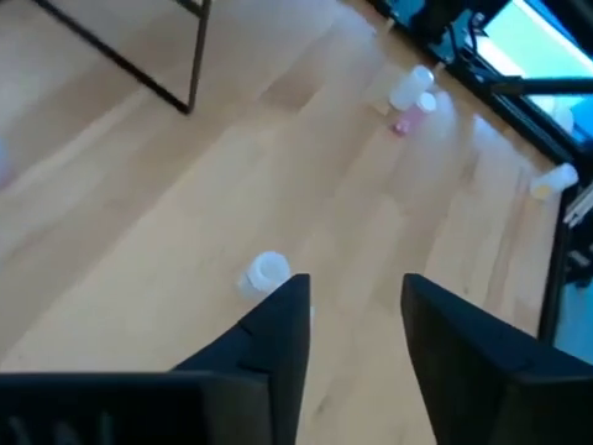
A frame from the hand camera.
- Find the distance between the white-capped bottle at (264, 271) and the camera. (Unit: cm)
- 33.8 centimetres
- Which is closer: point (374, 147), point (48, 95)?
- point (48, 95)
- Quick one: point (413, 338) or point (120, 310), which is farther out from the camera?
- point (120, 310)
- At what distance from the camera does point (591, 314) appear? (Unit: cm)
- 173.1 centimetres
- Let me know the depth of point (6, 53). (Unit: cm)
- 38.8 centimetres
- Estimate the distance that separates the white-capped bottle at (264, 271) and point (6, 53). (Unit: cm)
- 32.0 centimetres
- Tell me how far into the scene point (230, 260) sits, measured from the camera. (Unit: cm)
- 39.3 centimetres
